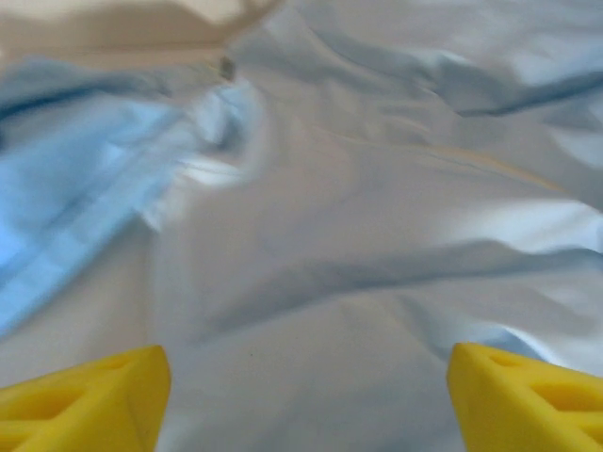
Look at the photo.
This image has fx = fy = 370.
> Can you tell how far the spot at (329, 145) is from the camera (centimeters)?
approx. 26.1 centimeters
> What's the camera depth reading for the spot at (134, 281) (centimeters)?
approx. 24.7 centimeters
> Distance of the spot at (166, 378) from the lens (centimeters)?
approx. 9.3 centimeters
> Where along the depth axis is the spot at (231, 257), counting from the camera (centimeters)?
approx. 23.6 centimeters
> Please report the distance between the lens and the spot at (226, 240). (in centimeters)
approx. 24.2 centimeters
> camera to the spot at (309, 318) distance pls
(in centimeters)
approx. 18.7 centimeters
